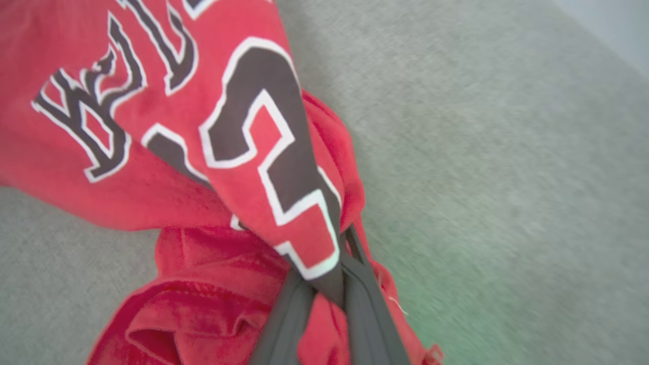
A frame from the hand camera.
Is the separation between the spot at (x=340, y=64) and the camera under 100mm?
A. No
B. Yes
A. No

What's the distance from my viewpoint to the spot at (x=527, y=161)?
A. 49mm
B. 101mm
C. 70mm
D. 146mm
D. 146mm

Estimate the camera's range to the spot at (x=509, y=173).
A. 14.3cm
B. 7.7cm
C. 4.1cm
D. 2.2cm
A. 14.3cm

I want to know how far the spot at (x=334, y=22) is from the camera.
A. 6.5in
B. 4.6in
A. 6.5in

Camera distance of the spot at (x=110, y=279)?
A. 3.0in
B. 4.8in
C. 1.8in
B. 4.8in

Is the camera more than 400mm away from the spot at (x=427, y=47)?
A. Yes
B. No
B. No

